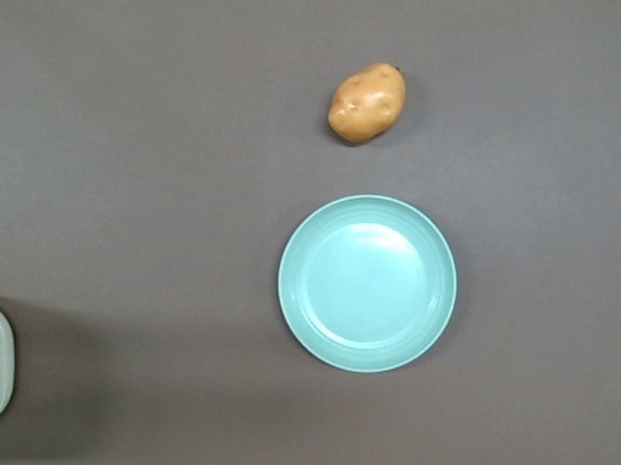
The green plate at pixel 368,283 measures 20.0 cm across.
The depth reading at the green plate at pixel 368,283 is 64.1 cm.
